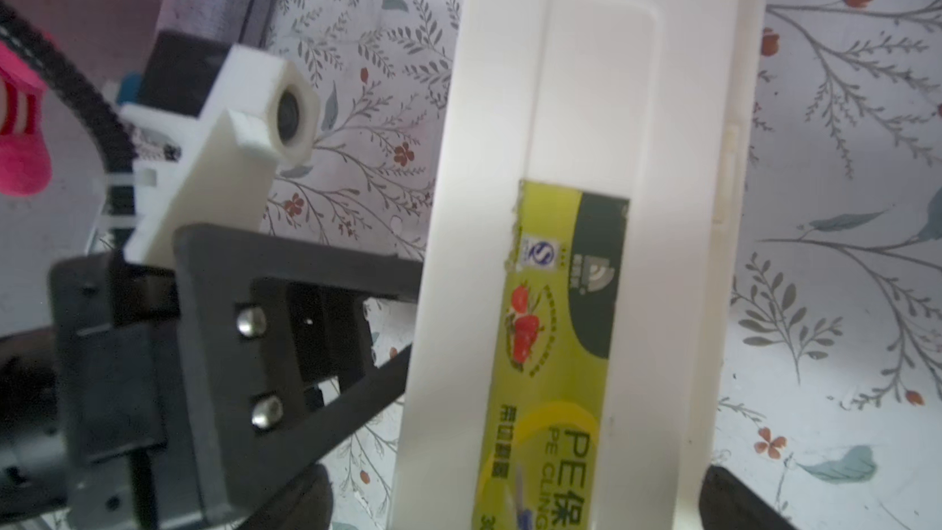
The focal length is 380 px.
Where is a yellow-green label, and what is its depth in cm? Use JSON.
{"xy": [541, 435], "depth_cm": 9.3}
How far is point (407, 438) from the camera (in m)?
0.090
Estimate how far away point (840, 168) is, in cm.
17.1
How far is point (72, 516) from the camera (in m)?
0.083
